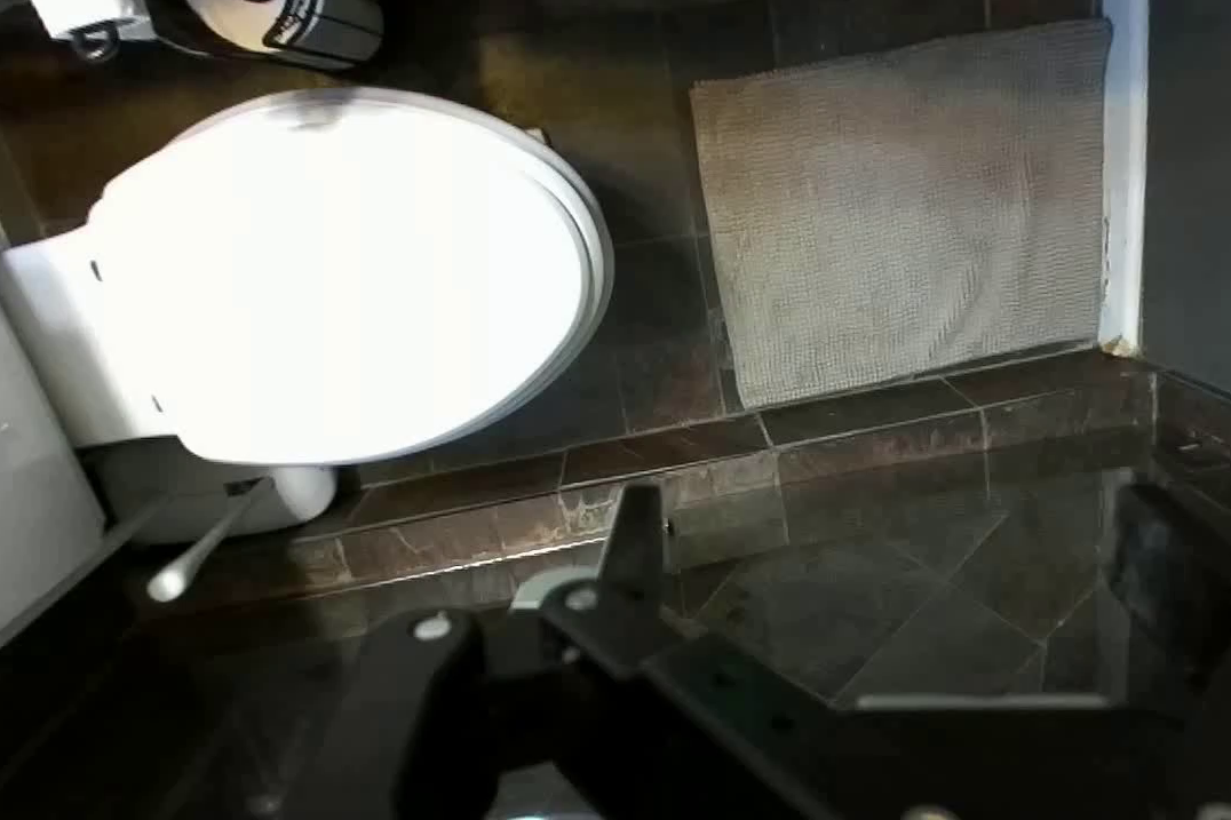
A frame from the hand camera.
### Which side edge of the image, right or left, would the closed lid reach if pushed sideways along the longest route out?
right

### Is the closed lid's pixel x-coordinate less than half the image width?
yes

